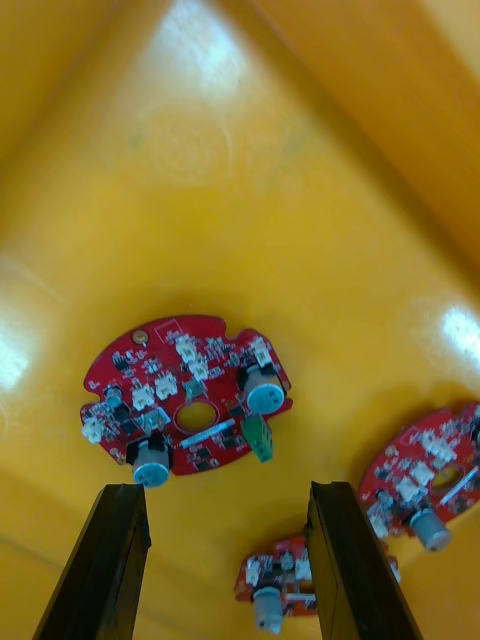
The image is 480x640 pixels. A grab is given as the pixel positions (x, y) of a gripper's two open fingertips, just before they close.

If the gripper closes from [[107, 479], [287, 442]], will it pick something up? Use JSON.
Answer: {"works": true}

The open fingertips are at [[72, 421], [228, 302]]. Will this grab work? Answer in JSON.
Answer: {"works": true}

